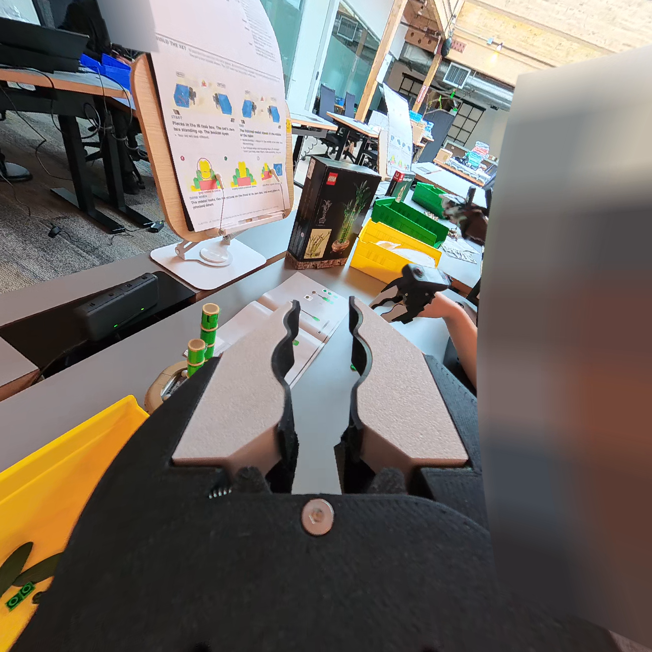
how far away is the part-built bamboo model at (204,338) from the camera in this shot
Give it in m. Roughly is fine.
0.29 m.
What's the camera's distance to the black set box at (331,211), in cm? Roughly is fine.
67 cm.
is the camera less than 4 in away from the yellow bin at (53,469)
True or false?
False.
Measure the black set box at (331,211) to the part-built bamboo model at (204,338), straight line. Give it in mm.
502 mm.
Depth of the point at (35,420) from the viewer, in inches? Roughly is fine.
12 in.
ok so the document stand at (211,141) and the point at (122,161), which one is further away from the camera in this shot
The point at (122,161).
